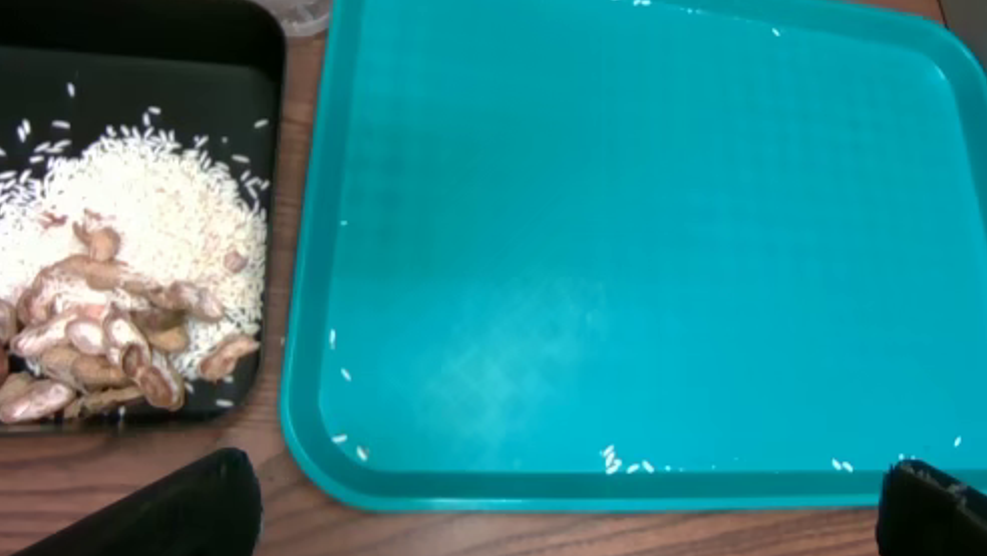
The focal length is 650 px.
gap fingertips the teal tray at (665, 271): 25.4 cm
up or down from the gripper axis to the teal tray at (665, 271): down
